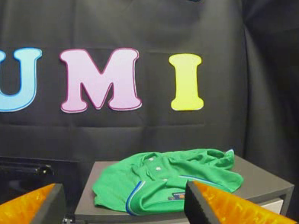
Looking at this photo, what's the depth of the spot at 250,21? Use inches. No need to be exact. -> The spot at 250,21 has a depth from the camera of 42 inches.
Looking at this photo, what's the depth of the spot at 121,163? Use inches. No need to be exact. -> The spot at 121,163 has a depth from the camera of 22 inches.
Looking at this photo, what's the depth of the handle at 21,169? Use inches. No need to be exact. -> The handle at 21,169 has a depth from the camera of 24 inches.
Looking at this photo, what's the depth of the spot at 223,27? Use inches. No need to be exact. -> The spot at 223,27 has a depth from the camera of 45 inches.
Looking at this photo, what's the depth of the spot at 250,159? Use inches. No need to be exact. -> The spot at 250,159 has a depth from the camera of 44 inches.
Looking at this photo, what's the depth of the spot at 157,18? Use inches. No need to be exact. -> The spot at 157,18 has a depth from the camera of 43 inches.
